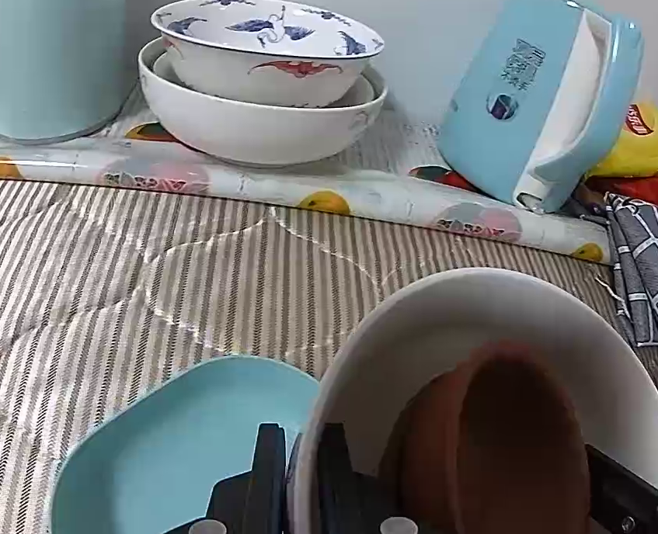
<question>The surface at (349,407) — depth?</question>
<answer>about 11.3 cm</answer>
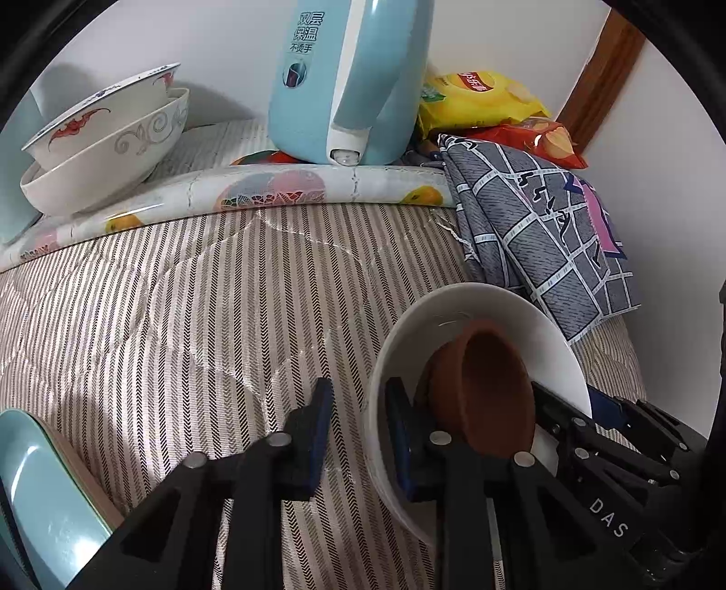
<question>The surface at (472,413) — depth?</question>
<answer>about 12.2 cm</answer>
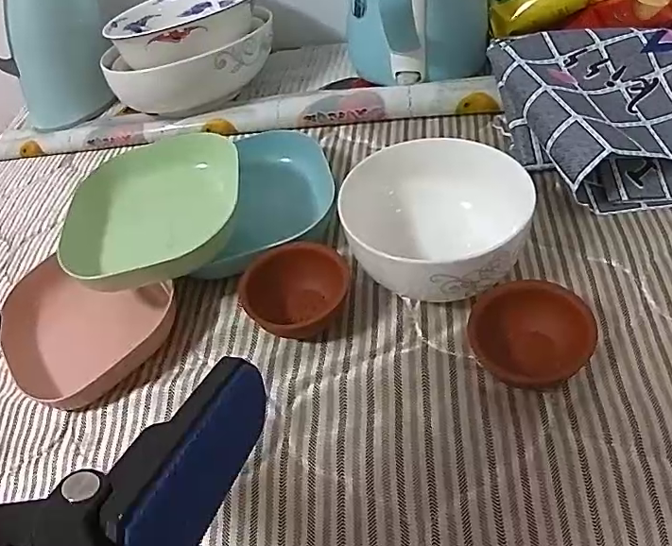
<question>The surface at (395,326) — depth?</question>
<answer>about 36.2 cm</answer>
